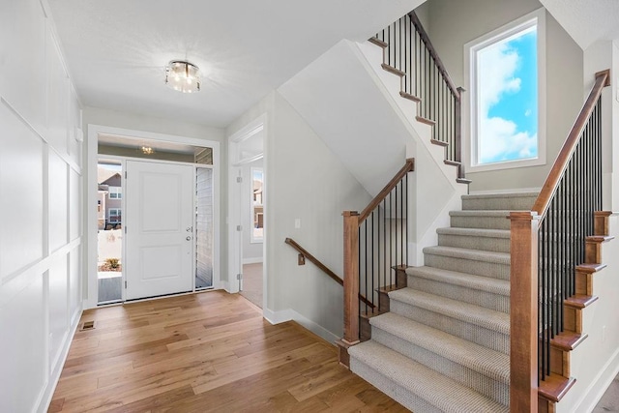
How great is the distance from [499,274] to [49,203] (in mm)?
3364

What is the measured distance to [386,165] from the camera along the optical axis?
3430 millimetres

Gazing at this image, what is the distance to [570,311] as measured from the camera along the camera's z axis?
1875 mm

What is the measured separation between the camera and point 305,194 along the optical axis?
141 inches

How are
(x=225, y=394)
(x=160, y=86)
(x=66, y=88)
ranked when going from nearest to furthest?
(x=225, y=394) < (x=66, y=88) < (x=160, y=86)

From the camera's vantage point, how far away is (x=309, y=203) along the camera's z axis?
142 inches

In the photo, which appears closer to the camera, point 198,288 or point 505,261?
point 505,261

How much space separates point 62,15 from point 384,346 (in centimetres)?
339

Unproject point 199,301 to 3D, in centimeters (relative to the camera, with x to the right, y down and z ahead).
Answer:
(-152, 131, 411)

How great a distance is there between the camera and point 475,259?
2.56 metres

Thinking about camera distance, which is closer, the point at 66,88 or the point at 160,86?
the point at 66,88

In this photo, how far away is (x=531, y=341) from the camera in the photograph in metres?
1.48

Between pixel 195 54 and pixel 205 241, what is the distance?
2.91 m

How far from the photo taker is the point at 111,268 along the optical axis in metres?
5.45

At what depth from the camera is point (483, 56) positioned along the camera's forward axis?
4199mm

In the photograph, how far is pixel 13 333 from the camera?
140 centimetres

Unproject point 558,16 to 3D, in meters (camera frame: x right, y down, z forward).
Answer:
(1.83, -1.39, 2.18)

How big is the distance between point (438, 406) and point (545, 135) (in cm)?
337

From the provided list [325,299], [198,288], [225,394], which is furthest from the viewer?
[198,288]

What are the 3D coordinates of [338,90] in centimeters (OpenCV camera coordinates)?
(29, -113, 289)

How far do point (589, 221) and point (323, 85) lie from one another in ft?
7.99

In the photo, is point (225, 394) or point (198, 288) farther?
point (198, 288)

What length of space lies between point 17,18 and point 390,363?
2989 mm
